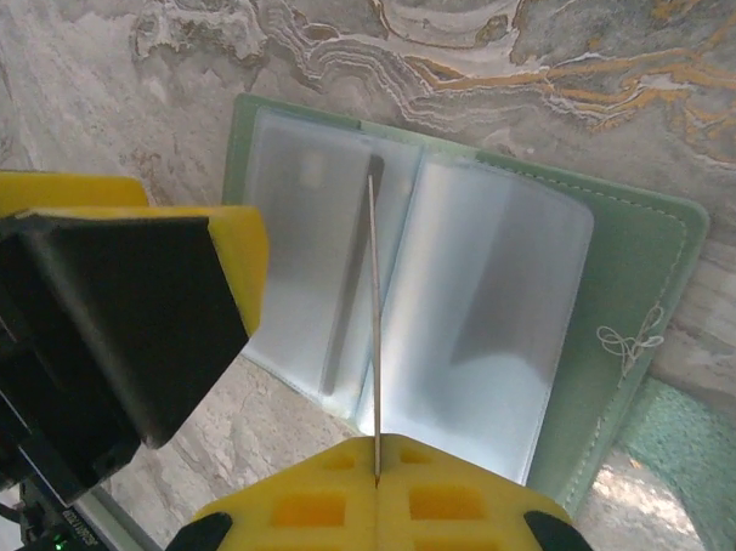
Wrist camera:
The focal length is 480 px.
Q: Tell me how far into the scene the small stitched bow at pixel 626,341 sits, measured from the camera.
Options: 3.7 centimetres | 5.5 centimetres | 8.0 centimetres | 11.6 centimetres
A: 11.6 centimetres
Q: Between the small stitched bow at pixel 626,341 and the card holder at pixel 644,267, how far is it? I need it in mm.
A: 19 millimetres.
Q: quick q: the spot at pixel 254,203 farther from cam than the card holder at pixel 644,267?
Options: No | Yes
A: Yes
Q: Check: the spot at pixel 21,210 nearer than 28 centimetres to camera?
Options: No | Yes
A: Yes
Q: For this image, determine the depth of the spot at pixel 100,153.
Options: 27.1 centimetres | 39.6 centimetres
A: 27.1 centimetres
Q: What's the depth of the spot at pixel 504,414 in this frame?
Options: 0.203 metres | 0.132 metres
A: 0.132 metres
